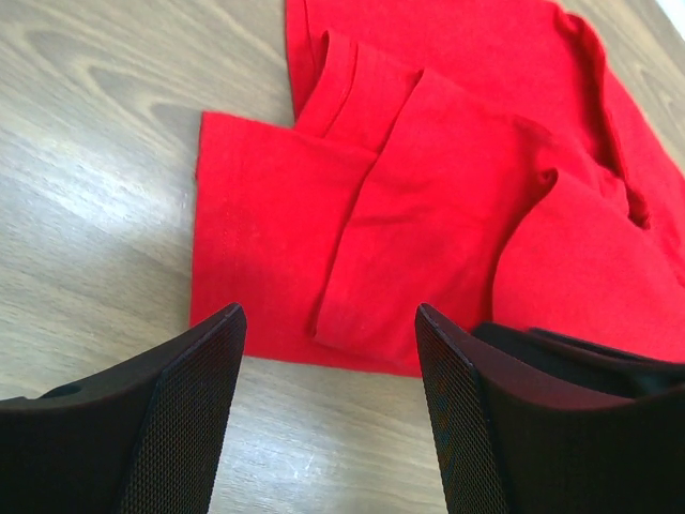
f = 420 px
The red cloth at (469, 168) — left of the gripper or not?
no
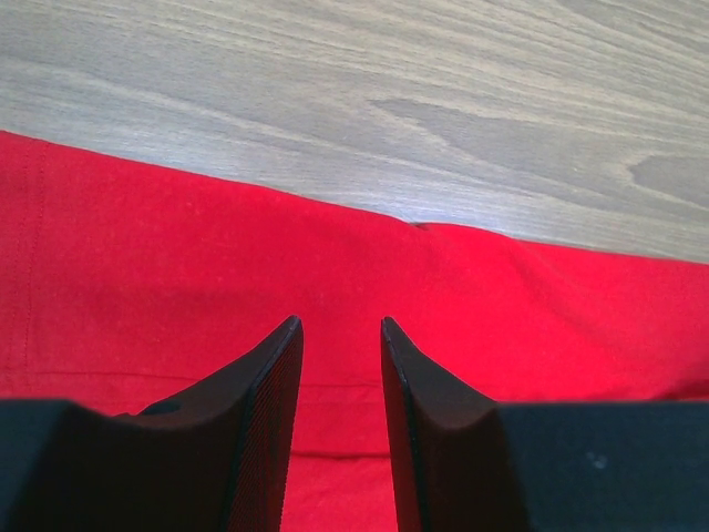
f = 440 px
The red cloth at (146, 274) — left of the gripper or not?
yes
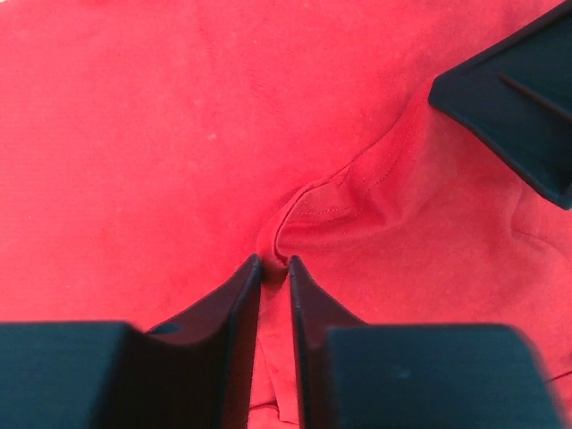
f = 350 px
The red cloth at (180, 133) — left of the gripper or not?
yes
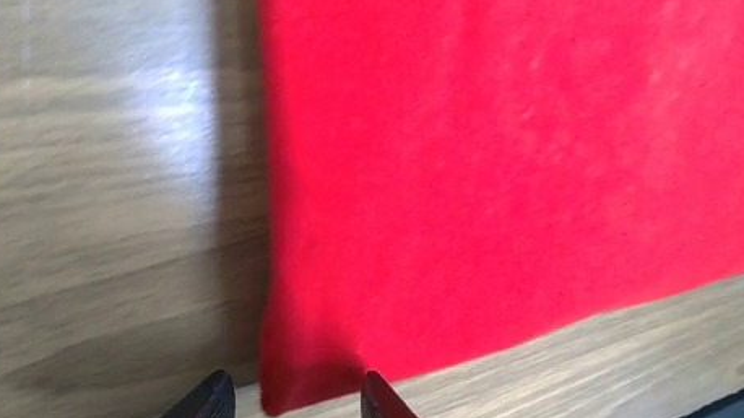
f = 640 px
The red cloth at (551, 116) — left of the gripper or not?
no
